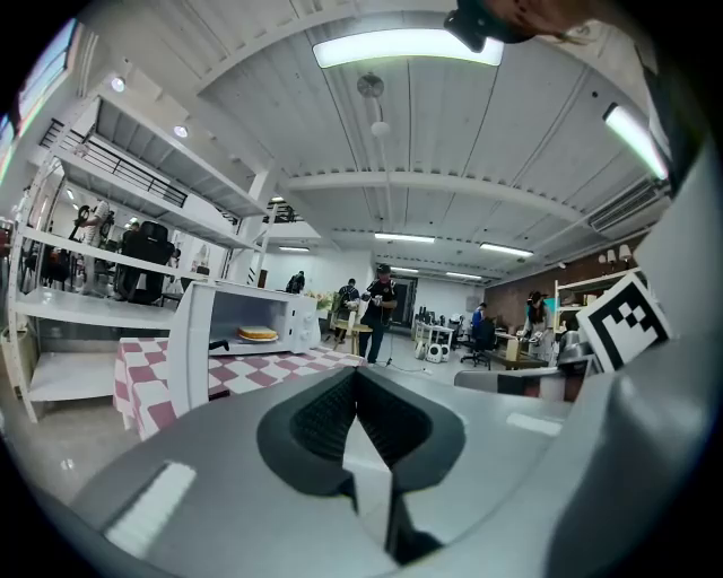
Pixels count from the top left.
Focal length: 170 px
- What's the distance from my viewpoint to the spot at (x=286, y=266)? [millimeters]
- Its depth is about 4754 millimeters.
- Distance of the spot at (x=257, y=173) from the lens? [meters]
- About 2.042 meters.
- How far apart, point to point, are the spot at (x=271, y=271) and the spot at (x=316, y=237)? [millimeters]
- Around 1766 millimeters, point to point.
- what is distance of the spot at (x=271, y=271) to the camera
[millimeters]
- 4784 millimeters or so.
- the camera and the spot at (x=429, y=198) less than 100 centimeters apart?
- no
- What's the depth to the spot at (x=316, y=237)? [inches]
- Maybe 172.3 inches.
